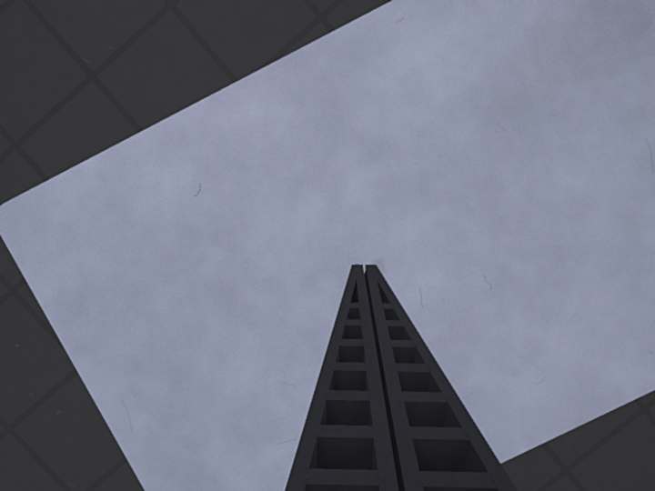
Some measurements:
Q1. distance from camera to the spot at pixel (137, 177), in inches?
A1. 9.3in

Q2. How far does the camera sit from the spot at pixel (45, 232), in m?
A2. 0.237m

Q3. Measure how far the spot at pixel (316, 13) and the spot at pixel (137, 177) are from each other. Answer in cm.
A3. 12.5cm

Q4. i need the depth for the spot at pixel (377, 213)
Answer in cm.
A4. 23.7cm

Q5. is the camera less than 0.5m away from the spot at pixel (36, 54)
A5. yes

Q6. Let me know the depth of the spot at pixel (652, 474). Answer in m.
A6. 0.249m

